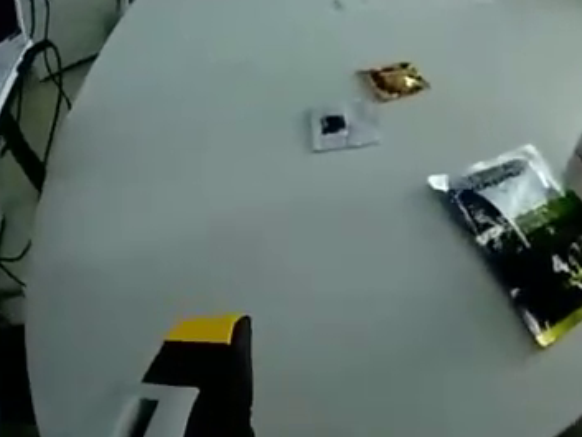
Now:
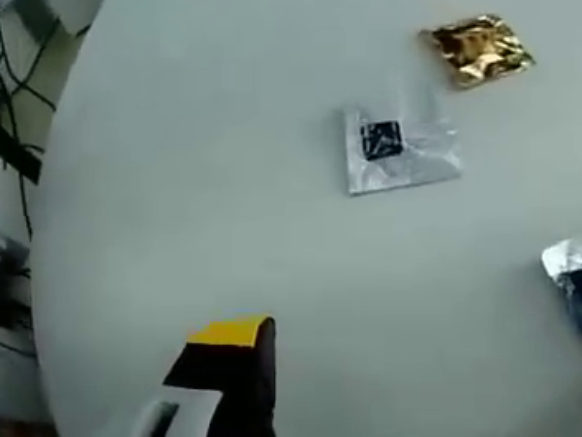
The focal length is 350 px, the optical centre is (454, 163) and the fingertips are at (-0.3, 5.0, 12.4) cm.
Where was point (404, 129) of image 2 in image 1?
[347, 119]
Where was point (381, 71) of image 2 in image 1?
[333, 91]
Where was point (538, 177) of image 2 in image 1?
[430, 144]
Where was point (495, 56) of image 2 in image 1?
[405, 84]
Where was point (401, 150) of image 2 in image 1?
[345, 128]
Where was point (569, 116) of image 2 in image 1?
[453, 114]
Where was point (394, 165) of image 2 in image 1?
[341, 136]
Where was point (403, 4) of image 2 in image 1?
[347, 55]
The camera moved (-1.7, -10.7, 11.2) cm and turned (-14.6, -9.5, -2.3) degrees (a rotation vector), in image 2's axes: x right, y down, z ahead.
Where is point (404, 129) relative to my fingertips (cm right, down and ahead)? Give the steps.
Same point in image 1: (347, 119)
Lens distortion: small
With the camera's turn undone = (347, 119) rotated by (14.6, 9.5, 2.3) degrees = (407, 23)
Parallax in y = 23 - 129 = -106 px
Pixels from centre = 23 - 163 = -140 px
Depth = (focal length * move down - pixels from centre * move ahead) / parallax = (350 * (-10.7) - (-140) * 11.2) / (-106) = (-3745 - (-1568)) / (-106) = -2177 / (-106) = 20.5 cm
Right of the camera = (x - centre x) * depth / focal length = (404 - 454) * 20.5 / 350 = -2.9 cm
Down from the camera = (y - centre y) * depth / focal length = (129 - 163) * 20.5 / 350 = -2.0 cm
Offset = (right, down, depth) - fingertips = (-2.9, -2.0, 20.5) - (-0.3, 5.0, 12.4) = (-2.6, -7.0, 8.1) cm
Is that point where the fingertips would close? no
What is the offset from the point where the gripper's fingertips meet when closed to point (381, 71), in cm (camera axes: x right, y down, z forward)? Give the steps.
Same point in image 1: (333, 91)
Lens distortion: small
With the camera's turn undone = (333, 91) rotated by (14.6, 9.5, 2.3) degrees = (392, -8)
Parallax in y = -8 - 71 = -79 px
Pixels from centre = -8 - 163 = -171 px
Depth = (focal length * move down - pixels from centre * move ahead) / parallax = (350 * (-10.7) - (-171) * 11.2) / (-79) = (-3745 - (-1915.2)) / (-79) = -1829.8 / (-79) = 23.2 cm
Right of the camera ≈ -5.0 cm
Down from the camera ≈ -6.3 cm
Offset = (right, down, depth) - fingertips = (-5.0, -6.3, 23.2) - (-0.3, 5.0, 12.4) = (-4.7, -11.3, 10.8) cm
Is that point where the fingertips would close? no
